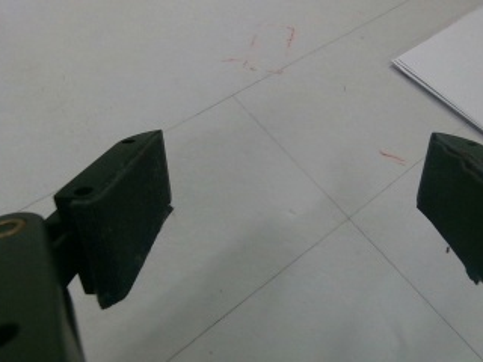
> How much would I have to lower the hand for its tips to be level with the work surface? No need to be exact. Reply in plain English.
The drop is 4 centimeters.
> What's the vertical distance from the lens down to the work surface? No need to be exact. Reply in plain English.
It's 14 centimeters up.
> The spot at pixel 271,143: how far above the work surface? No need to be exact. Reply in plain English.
It's 0 centimeters up.
